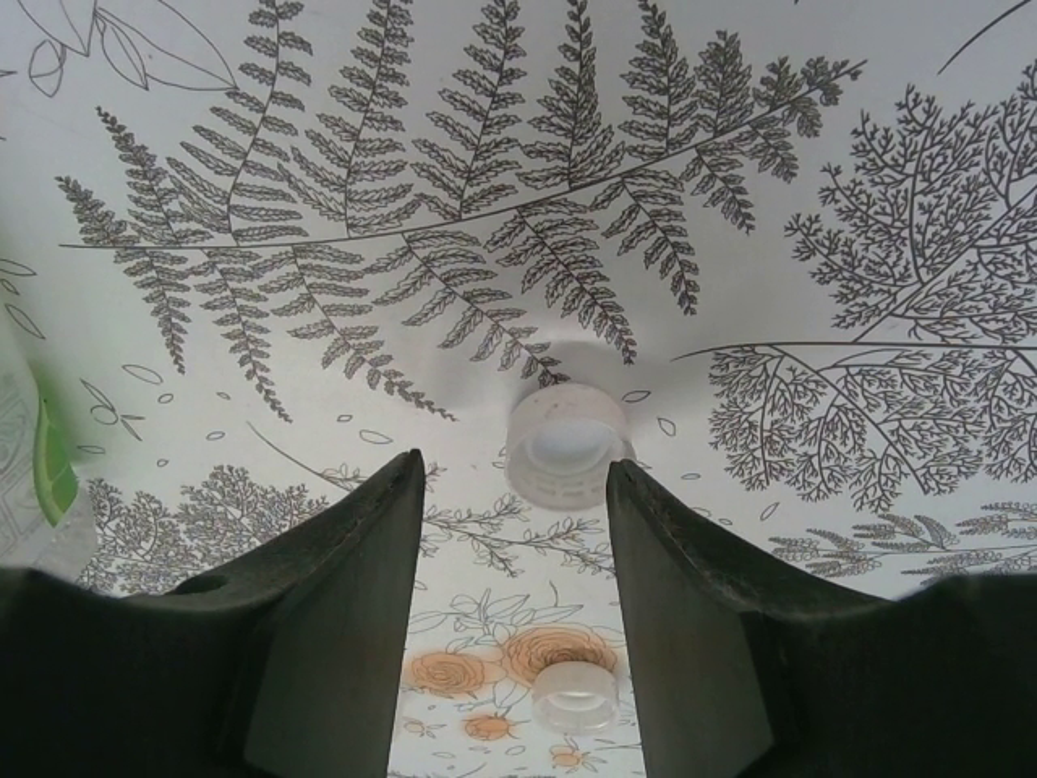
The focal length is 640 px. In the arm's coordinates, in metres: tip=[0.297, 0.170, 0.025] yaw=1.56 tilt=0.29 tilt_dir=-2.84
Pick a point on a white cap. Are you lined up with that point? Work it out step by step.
White cap: pixel (566, 443)
Spot straight below the gripper: (516, 451)
Error right in the picture ≈ 0.011 m
Error up in the picture ≈ 0.001 m
Picture right, in the arm's axes = (cos(yaw), sin(yaw)) = (cos(1.56), sin(1.56)) = (0.011, 1.000)
Picture up, in the arm's axes = (-sin(yaw), cos(yaw)) = (-1.000, 0.011)
Move = error right × picture right + error up × picture up = 0.011 × (0.011, 1.000) + 0.001 × (-1.000, 0.011) = (-0.001, 0.011) m
New position = tip + move = (0.297, 0.170) + (-0.001, 0.011) = (0.296, 0.181) m
Distance to move = √((-0.001)² + 0.011²) = 0.011 m
Lined up (within 0.02 m)? 0.011 < 0.02, so yes
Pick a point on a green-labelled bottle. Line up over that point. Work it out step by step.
Green-labelled bottle: pixel (41, 454)
Spot straight below the gripper: (516, 451)
Error right in the picture ≈ -0.116 m
Error up in the picture ≈ -0.001 m
Picture right, in the arm's axes = (cos(yaw), sin(yaw)) = (cos(1.56), sin(1.56)) = (0.011, 1.000)
Picture up, in the arm's axes = (-sin(yaw), cos(yaw)) = (-1.000, 0.011)
Move = error right × picture right + error up × picture up = -0.116 × (0.011, 1.000) + (-0.001) × (-1.000, 0.011) = (0.000, -0.116) m
New position = tip + move = (0.297, 0.170) + (0.000, -0.116) = (0.297, 0.054) m
Distance to move = √(0.000² + (-0.116)²) = 0.116 m
Lined up before moving (within 0.02 m)? 0.116 ≥ 0.02, so no
